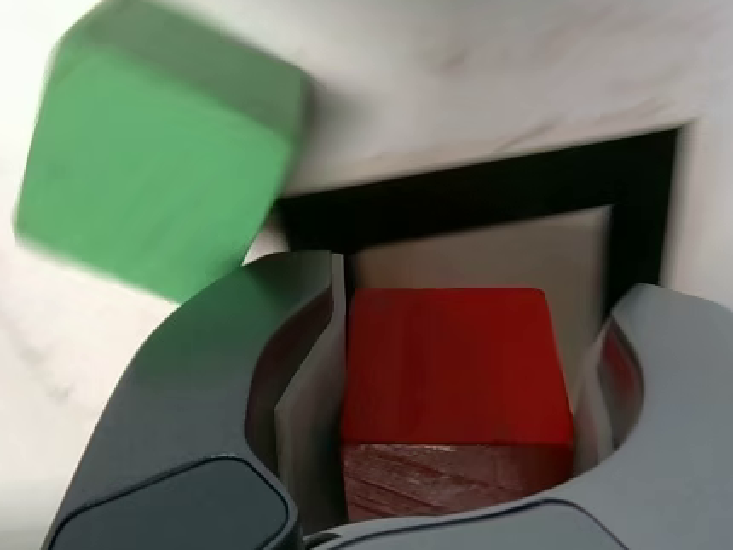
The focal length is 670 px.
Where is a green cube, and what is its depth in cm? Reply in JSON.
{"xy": [159, 145], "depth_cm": 10.8}
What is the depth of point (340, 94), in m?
0.137
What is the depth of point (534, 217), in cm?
15.6
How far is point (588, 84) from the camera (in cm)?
13.7
